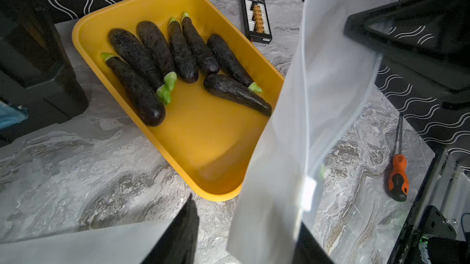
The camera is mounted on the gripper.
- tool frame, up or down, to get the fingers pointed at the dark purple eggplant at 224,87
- Down
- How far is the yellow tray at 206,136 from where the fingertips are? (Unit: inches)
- ~9.8 inches
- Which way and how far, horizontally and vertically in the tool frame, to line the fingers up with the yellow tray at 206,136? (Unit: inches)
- Left: 2.3 inches and down: 4.3 inches
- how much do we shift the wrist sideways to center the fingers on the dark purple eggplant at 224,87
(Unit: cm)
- Left: 2.5 centimetres
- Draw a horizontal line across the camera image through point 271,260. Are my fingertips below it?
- No
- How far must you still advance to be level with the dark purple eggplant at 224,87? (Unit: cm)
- ~26.0 centimetres
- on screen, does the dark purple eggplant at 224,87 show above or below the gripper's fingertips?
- Above
